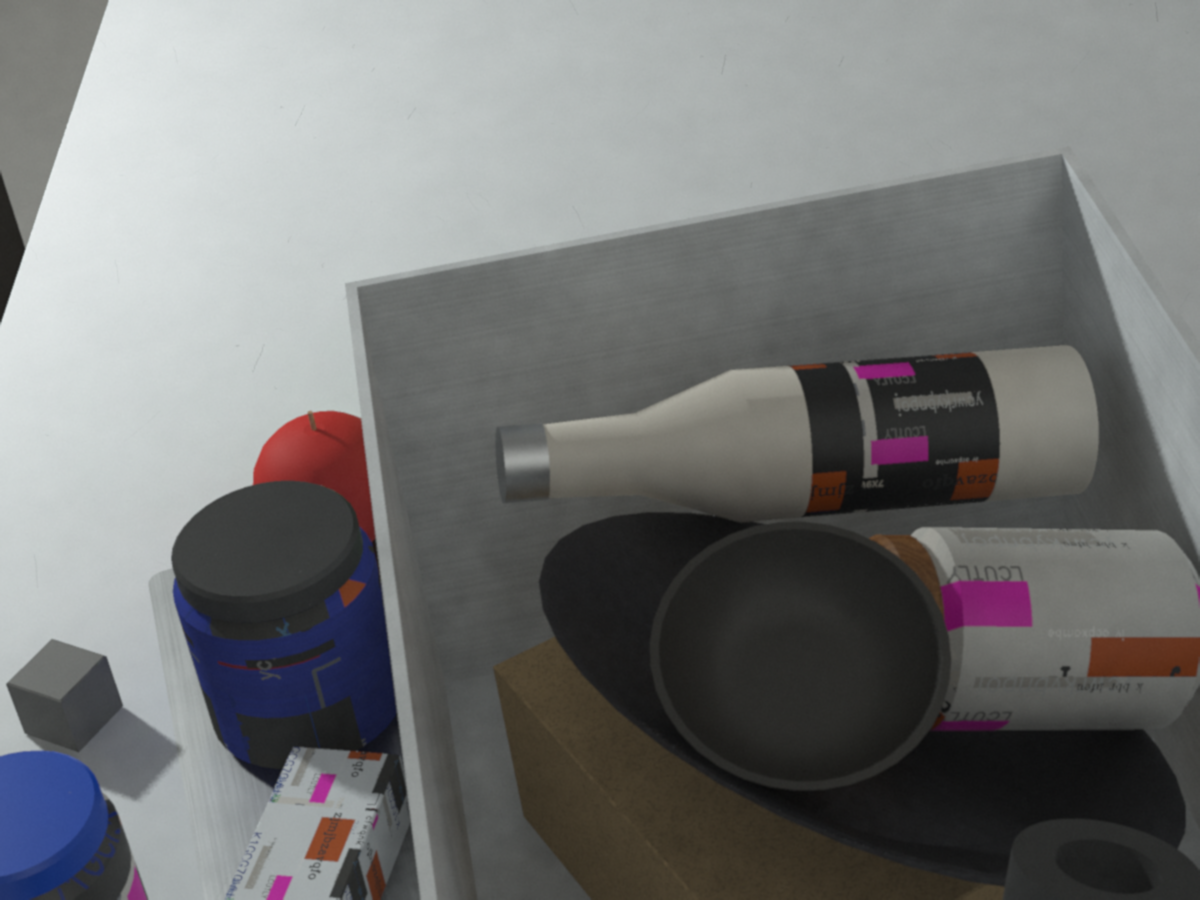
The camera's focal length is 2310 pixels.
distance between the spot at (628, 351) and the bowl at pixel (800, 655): 20.6 centimetres.
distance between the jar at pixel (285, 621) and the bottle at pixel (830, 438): 25.1 centimetres.
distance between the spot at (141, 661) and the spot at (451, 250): 36.4 centimetres.
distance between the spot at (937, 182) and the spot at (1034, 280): 6.9 centimetres.
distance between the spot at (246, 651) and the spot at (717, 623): 25.9 centimetres.
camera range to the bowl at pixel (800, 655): 80.1 centimetres.
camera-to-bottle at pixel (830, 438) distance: 88.3 centimetres.
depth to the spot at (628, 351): 96.4 centimetres.
